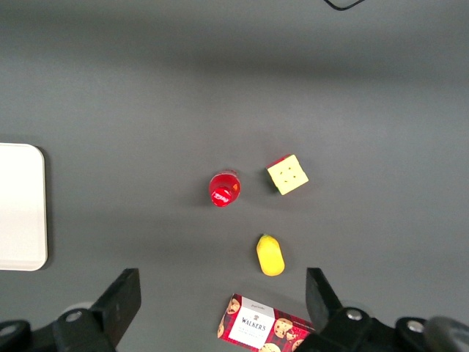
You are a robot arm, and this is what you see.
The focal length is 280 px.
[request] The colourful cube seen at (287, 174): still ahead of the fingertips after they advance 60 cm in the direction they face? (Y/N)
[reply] N
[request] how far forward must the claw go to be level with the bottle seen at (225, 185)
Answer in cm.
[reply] 27.2 cm
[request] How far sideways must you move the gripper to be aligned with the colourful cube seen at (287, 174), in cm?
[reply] Right 9.9 cm
